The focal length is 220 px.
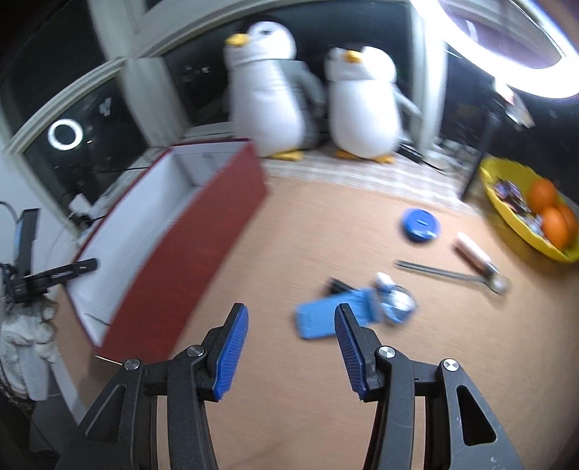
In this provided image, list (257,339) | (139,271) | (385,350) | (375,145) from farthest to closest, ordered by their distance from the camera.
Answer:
(375,145) > (257,339) > (139,271) > (385,350)

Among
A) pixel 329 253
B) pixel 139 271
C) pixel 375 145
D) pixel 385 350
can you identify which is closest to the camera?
pixel 385 350

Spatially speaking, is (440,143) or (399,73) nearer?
(399,73)

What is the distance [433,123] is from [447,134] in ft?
0.14

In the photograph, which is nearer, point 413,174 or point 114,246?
point 114,246

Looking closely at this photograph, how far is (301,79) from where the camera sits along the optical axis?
29.4 cm

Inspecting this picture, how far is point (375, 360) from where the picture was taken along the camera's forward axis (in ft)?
0.23

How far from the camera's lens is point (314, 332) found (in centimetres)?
20.9

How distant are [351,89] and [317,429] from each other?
433mm

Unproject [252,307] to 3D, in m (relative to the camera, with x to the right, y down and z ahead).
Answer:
(-0.044, 0.064, 0.243)

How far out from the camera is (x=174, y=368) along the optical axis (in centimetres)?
6.4

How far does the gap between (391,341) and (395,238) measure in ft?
0.43

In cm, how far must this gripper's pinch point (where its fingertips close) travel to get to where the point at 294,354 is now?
10.2

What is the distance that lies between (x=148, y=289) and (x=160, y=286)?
14mm

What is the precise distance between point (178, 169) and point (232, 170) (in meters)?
0.19

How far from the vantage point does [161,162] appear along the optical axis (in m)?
0.32

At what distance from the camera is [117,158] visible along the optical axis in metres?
0.49

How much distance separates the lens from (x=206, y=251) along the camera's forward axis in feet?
0.80

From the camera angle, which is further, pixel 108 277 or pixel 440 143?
pixel 440 143

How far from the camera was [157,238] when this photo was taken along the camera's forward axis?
1.109ft

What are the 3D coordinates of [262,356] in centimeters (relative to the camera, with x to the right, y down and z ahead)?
(-2.9, 10.8, 21.0)

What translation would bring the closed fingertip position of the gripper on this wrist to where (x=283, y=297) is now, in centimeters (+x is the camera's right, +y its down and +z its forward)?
(-0.9, 1.4, 11.4)

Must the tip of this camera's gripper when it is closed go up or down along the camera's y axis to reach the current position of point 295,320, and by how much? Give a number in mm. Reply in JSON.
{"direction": "down", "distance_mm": 36}

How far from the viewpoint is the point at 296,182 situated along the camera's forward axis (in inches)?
13.84

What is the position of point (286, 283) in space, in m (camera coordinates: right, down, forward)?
(-0.005, 0.037, 0.253)

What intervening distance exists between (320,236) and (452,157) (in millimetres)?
332

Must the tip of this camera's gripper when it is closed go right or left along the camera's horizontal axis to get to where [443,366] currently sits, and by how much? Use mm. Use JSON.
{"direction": "right", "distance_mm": 55}
